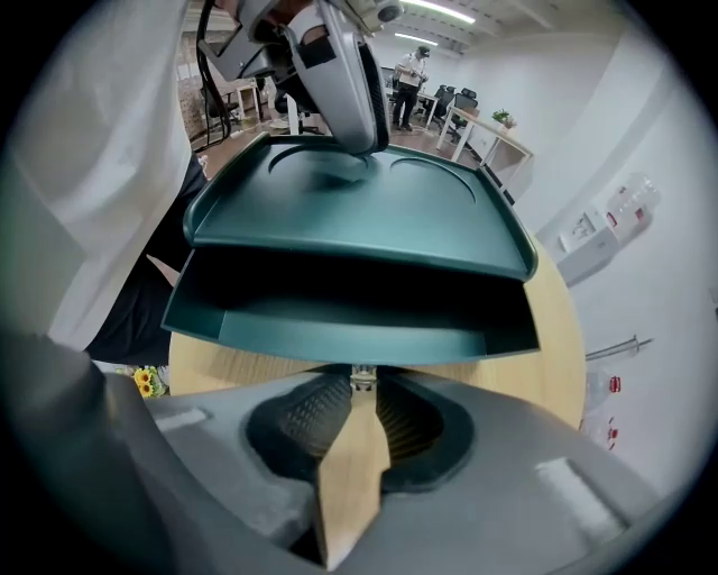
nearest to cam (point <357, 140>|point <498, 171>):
Point <357, 140>
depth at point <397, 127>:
2.3 m
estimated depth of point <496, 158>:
1.8 m
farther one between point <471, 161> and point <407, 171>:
Point <471, 161>
